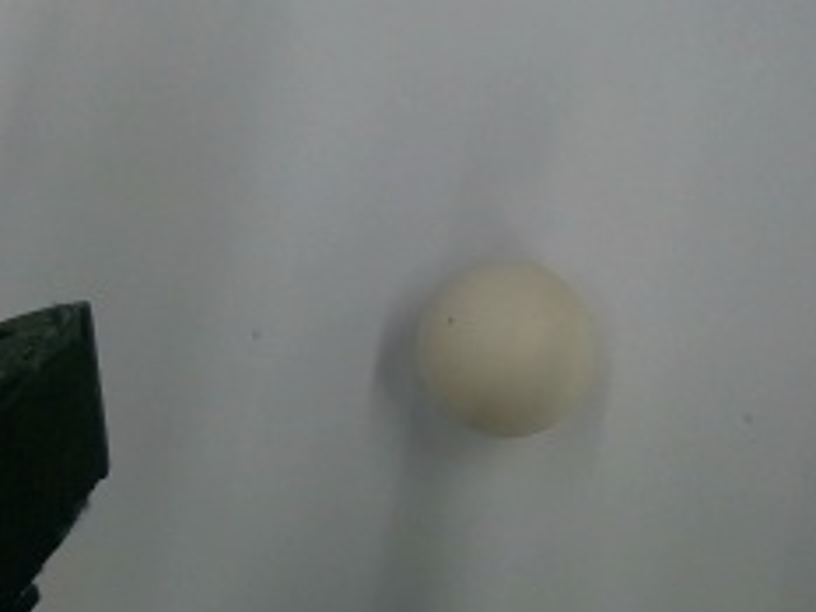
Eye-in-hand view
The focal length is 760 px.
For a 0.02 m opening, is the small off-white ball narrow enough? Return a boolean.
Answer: False
